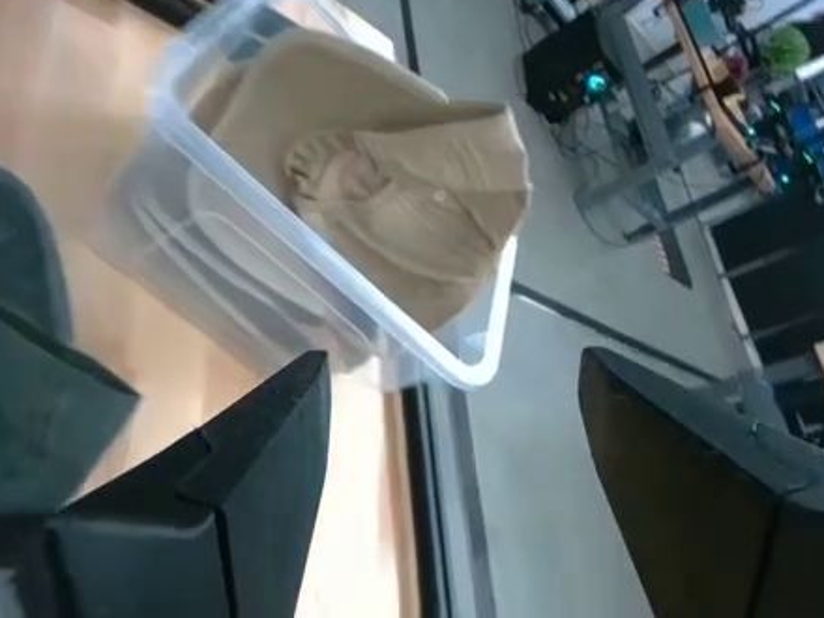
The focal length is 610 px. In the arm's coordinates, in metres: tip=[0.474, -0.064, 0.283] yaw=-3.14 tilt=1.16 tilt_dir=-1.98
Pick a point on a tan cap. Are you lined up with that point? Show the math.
Tan cap: at (390, 161)
Going straight down, the gripper lands at: (9, 590)
Offset right in the image ~ 0.096 m
Offset up in the image ~ 0.243 m
Image right, in the arm's axes = (cos(yaw), sin(yaw)) = (cos(-3.14), sin(-3.14)) = (-1.000, -0.002)
Image up, in the arm's axes = (-sin(yaw), cos(yaw)) = (0.002, -1.000)
Move = offset right * image right + offset up * image up = 0.096 * (-1.000, -0.002) + 0.243 * (0.002, -1.000) = (-0.096, -0.243) m
Goal = tip + move = (0.474, -0.064) + (-0.096, -0.243) = (0.378, -0.307) m
Distance to move = sqrt((-0.096)**2 + (-0.243)**2) = 0.261 m
Lined up (within 0.02 m)? 0.261 >= 0.02, so no
